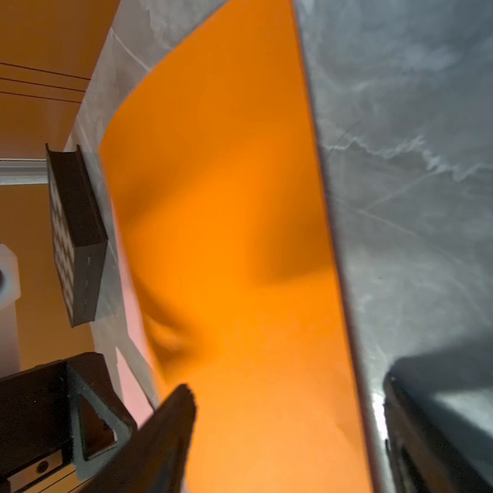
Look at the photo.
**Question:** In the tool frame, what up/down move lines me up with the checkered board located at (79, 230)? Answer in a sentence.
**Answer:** The up/down move of the end effector in its own frame that lines it up with the checkered board located at (79, 230) is 6.1 centimeters down.

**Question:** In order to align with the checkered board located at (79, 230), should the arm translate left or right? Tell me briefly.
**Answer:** Left.

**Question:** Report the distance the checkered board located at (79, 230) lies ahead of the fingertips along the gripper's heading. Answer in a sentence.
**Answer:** The checkered board located at (79, 230) is 26.1 centimeters ahead.

